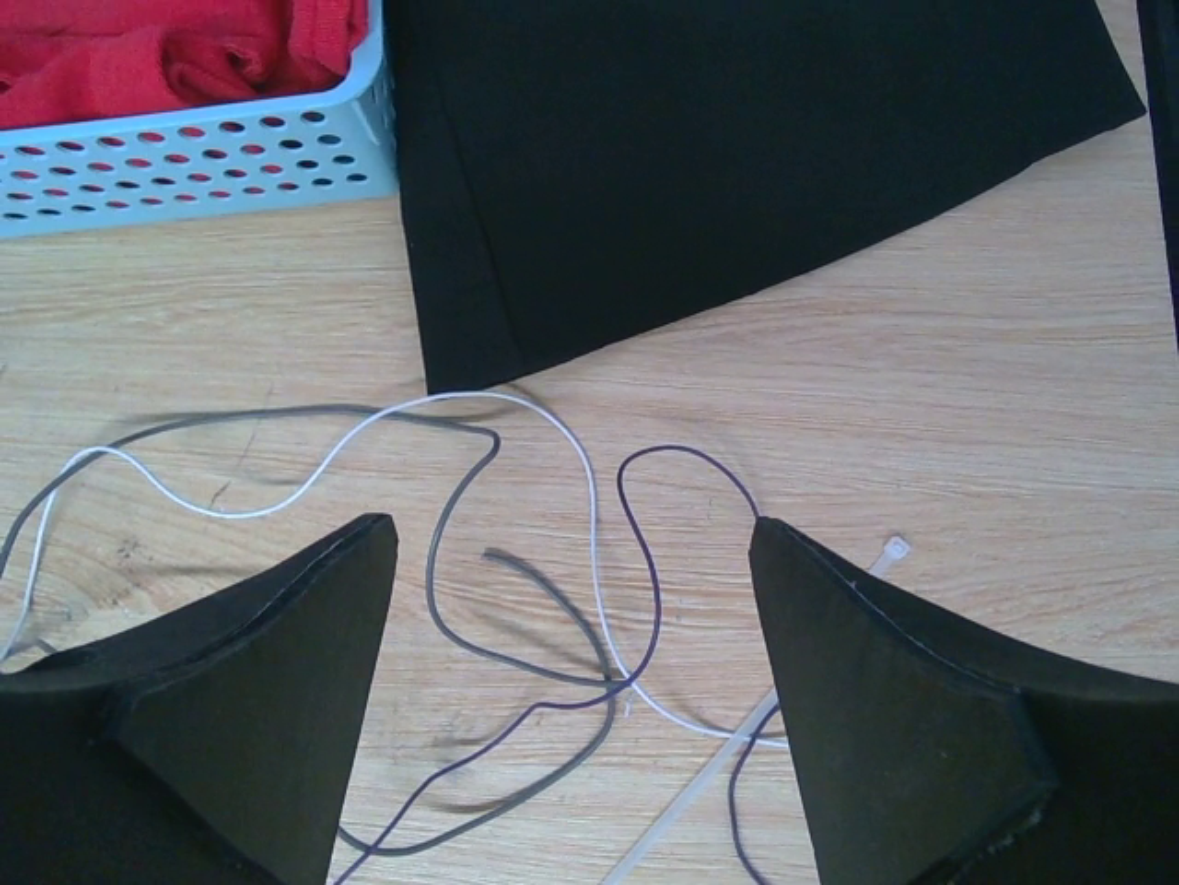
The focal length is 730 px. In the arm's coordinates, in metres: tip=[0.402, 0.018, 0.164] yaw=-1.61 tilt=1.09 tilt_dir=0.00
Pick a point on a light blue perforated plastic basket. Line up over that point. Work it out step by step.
Light blue perforated plastic basket: pixel (301, 148)
Going straight down, the gripper lands at: (609, 567)
Error right in the picture ≈ -0.113 m
Error up in the picture ≈ 0.156 m
Picture right, in the arm's axes = (cos(yaw), sin(yaw)) = (cos(-1.61), sin(-1.61)) = (-0.039, -0.999)
Picture up, in the arm's axes = (-sin(yaw), cos(yaw)) = (0.999, -0.039)
Move = error right × picture right + error up × picture up = -0.113 × (-0.039, -0.999) + 0.156 × (0.999, -0.039) = (0.160, 0.107) m
Goal = tip + move = (0.402, 0.018) + (0.160, 0.107) = (0.562, 0.125) m
Length of the move = √(0.160² + 0.107²) = 0.192 m
Lined up before moving (within 0.02 m)? 0.192 ≥ 0.02, so no
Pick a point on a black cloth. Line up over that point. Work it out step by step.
Black cloth: pixel (619, 166)
Going straight down, the gripper lands at: (609, 567)
Error right in the picture ≈ 0.008 m
Error up in the picture ≈ 0.162 m
Picture right, in the arm's axes = (cos(yaw), sin(yaw)) = (cos(-1.61), sin(-1.61)) = (-0.039, -0.999)
Picture up, in the arm's axes = (-sin(yaw), cos(yaw)) = (0.999, -0.039)
Move = error right × picture right + error up × picture up = 0.008 × (-0.039, -0.999) + 0.162 × (0.999, -0.039) = (0.162, -0.014) m
Goal = tip + move = (0.402, 0.018) + (0.162, -0.014) = (0.564, 0.004) m
Length of the move = √(0.162² + (-0.014)²) = 0.163 m
Lined up before moving (within 0.02 m)? 0.163 ≥ 0.02, so no
